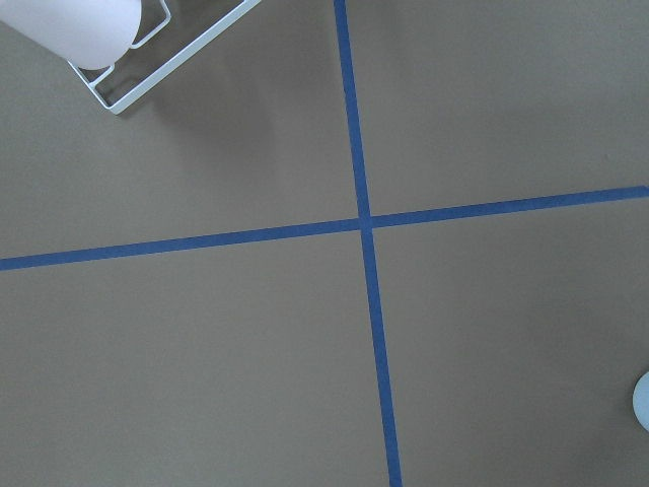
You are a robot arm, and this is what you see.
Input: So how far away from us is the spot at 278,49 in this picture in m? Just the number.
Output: 0.406
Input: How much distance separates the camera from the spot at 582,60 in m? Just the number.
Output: 0.394
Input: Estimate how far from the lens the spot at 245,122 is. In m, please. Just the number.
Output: 0.405
